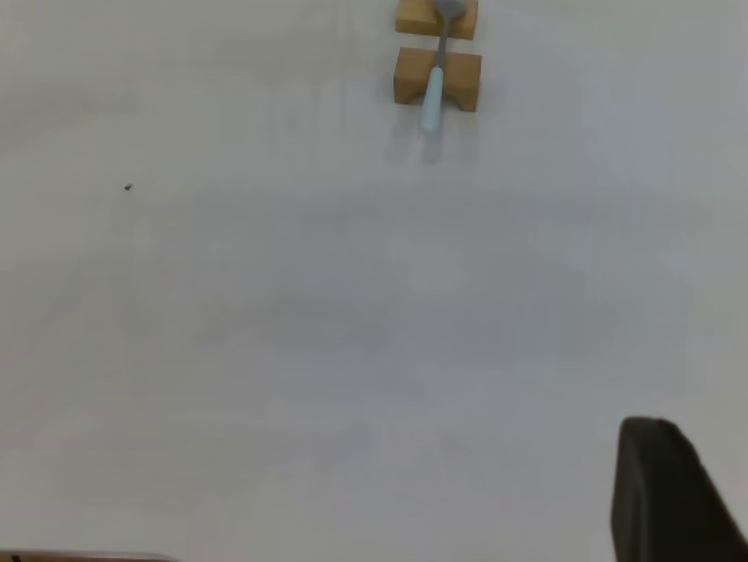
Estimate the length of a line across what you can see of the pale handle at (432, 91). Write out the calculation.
Real span ≈ 4.8 cm
Opposite edges: (429, 133), (434, 67)
Span in pixels = sqrt((434 - 429)^2 + (133 - 67)^2) = 66 px
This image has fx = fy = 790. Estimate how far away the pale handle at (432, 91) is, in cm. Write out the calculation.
Distance = focal length * real span / span in pixels = 790 * 4.8 / 66 = 57.5 cm
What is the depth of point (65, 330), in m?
0.50
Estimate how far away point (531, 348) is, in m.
0.50
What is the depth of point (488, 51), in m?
0.62
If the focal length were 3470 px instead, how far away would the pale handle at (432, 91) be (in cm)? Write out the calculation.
Distance = focal length * real span / span in pixels = 3470 * 4.8 / 66 = 252.4 cm
